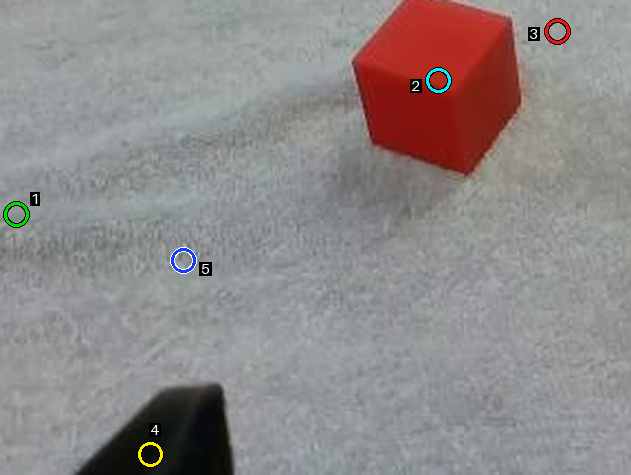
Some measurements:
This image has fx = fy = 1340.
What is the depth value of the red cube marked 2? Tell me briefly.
0.42 m.
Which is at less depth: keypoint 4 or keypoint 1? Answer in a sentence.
Pretty sure it's keypoint 4.
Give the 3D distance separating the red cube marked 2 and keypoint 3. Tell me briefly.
0.08 m
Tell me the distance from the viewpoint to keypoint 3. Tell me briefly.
0.48 m or so.
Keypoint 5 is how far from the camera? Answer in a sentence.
It's roughly 0.44 m from the lens.
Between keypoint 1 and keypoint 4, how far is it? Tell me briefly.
0.37 m or so.
